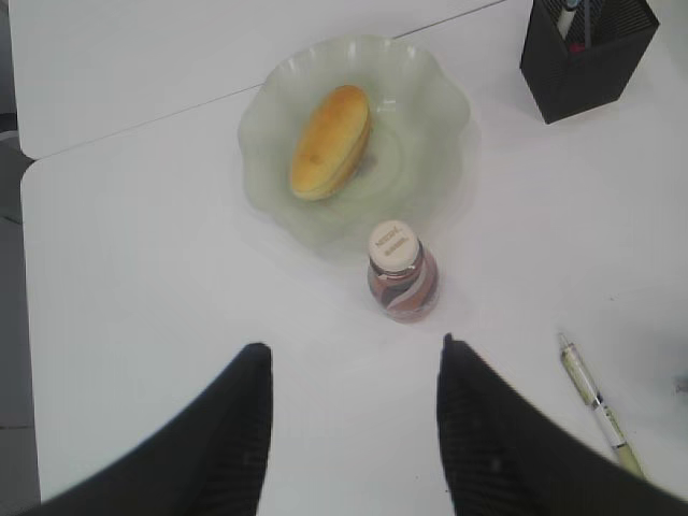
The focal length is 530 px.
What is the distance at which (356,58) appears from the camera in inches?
20.77

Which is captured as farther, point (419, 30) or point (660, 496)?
point (419, 30)

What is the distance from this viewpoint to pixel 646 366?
1.444 feet

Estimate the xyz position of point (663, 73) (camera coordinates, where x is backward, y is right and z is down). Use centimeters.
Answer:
(-51.0, 30.5, -16.0)

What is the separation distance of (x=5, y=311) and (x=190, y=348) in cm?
76.7

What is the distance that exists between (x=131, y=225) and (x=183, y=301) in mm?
108

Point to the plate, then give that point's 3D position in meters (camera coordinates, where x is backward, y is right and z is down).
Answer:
[431, 183], at (-0.492, 0.081, -0.053)

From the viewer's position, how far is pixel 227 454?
8.3 cm

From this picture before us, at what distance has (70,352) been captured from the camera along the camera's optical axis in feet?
1.767

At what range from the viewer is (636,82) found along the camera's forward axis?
1.683 feet

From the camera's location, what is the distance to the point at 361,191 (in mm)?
529

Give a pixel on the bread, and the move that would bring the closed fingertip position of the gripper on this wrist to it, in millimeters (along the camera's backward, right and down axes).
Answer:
[329,141], offset (-360, -16, -122)

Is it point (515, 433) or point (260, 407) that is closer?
point (515, 433)

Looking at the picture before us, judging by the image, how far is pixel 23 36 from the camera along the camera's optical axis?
0.676 meters

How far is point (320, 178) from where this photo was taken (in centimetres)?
48.0

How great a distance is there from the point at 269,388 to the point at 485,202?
16.63 inches

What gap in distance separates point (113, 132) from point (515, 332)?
1.582ft

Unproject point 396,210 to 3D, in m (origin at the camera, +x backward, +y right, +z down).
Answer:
(-0.504, 0.049, -0.029)

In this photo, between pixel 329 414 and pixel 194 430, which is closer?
pixel 194 430
